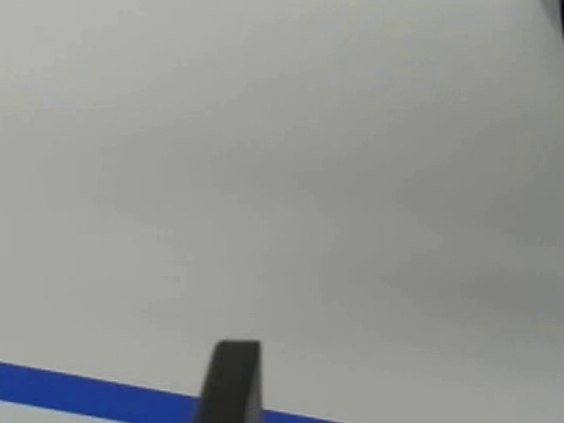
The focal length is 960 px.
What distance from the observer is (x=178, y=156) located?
0.43 metres

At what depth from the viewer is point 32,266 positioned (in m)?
0.46

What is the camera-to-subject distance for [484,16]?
0.40 meters

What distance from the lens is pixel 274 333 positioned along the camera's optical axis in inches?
18.39

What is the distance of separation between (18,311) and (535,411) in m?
0.26

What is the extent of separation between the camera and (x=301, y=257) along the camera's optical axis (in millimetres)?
449

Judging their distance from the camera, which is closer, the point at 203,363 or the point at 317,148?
the point at 317,148

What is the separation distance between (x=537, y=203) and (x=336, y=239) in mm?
92

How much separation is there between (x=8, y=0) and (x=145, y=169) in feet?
0.29

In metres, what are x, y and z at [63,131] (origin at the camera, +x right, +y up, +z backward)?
(-0.096, 0.035, -0.434)

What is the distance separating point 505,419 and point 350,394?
3.16 inches

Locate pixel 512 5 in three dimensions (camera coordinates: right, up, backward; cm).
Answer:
(9.5, 8.4, -39.5)

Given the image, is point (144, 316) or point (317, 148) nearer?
point (317, 148)

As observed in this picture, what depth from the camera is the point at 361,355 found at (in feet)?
1.54

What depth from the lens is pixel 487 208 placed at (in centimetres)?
43.1

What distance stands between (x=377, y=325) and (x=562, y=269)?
0.299ft

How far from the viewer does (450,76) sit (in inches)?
16.09

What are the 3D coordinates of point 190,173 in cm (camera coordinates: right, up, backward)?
(-4.1, 1.7, -43.6)

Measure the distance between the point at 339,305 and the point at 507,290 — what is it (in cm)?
8.0

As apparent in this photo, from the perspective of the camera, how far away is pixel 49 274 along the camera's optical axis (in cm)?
46.4
